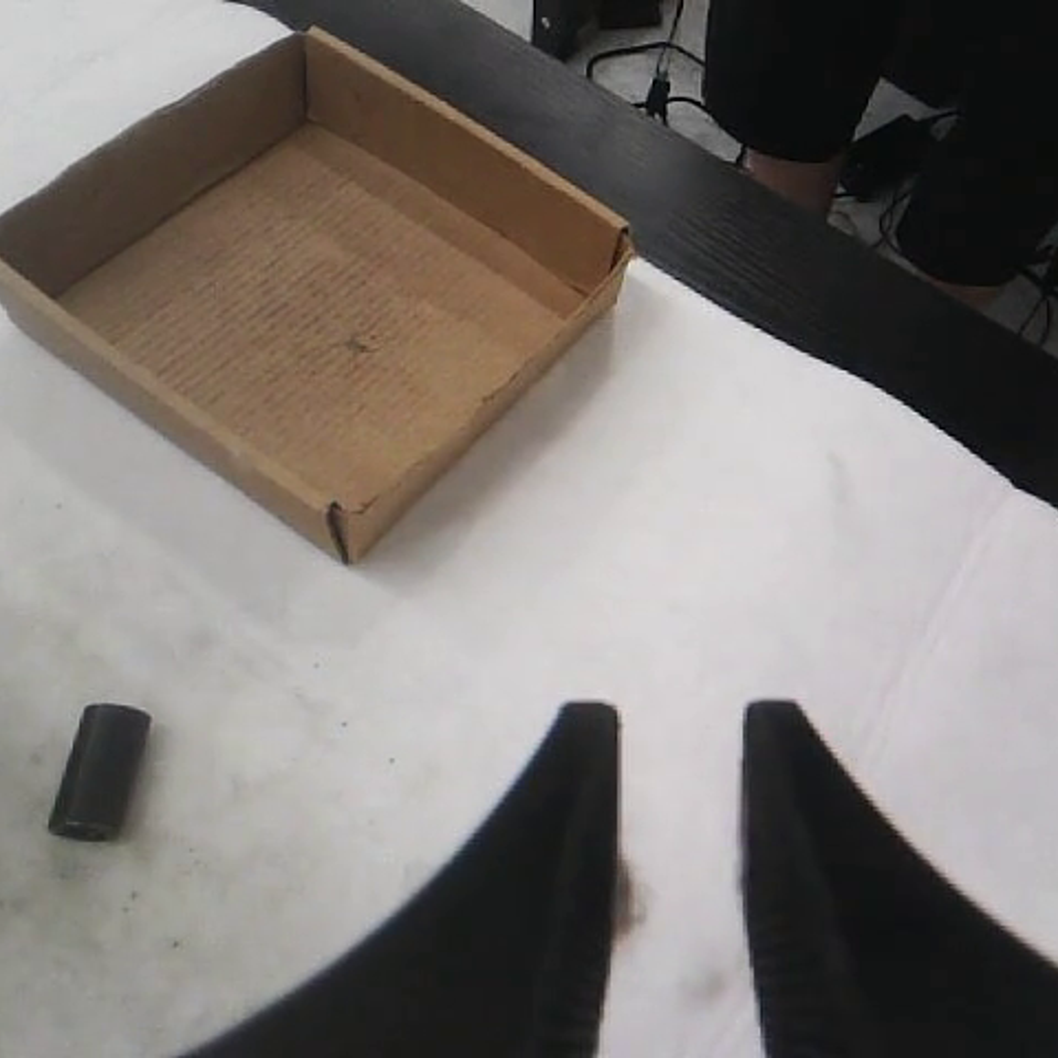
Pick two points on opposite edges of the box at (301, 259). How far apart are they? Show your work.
Real size ~ 16.7 cm
Edge pixels: (127, 132), (504, 408)
Size in the image = sqrt((504 - 127)**2 + (408 - 132)**2) = 467 px
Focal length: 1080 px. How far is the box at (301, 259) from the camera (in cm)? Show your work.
Depth = focal length * real size / size in the image = 1080 * 16.7 / 467 = 38.6 cm
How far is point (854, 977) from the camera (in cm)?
6.8
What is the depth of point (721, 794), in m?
0.34
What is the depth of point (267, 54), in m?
0.41
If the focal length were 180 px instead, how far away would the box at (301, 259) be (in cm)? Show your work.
Depth = focal length * real size / size in the image = 180 * 16.7 / 467 = 6.4 cm
